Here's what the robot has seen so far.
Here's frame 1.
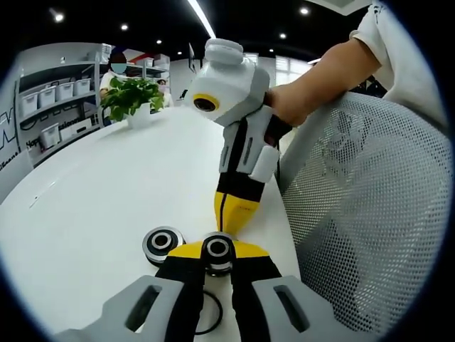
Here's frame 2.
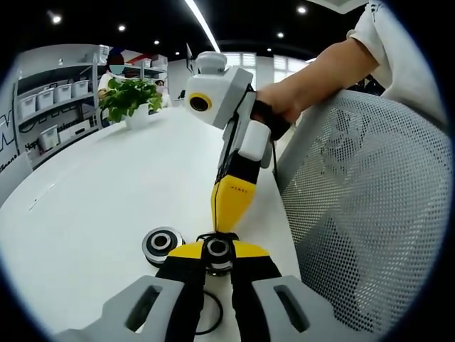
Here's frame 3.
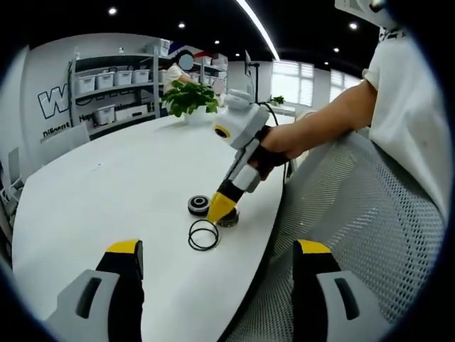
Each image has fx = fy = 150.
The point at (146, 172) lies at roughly 387mm from the camera.
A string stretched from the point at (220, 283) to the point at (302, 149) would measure 235mm.
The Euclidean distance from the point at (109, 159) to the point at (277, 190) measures 593mm.
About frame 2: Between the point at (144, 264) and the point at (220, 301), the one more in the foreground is the point at (220, 301).
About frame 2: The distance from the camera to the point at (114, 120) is 597mm.
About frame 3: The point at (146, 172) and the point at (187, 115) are 618mm apart.
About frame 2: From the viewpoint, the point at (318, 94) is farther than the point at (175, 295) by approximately 130mm.
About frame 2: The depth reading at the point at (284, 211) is 183mm.
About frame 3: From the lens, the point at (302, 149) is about 225mm away.
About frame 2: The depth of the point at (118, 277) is 94mm.
